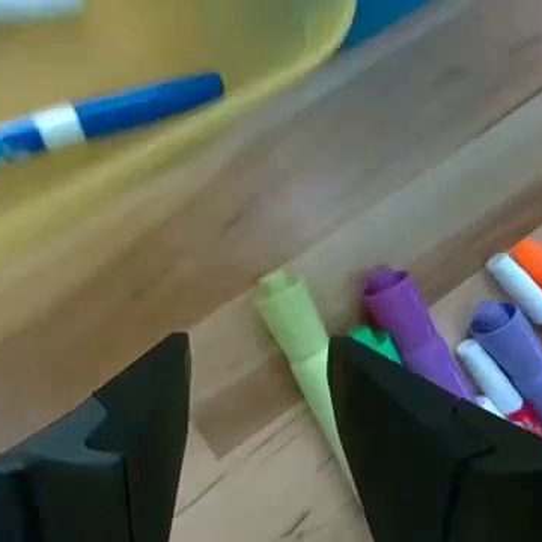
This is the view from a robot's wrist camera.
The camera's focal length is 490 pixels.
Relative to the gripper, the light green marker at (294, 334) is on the right.
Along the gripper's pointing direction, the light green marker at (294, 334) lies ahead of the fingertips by 0.03m.
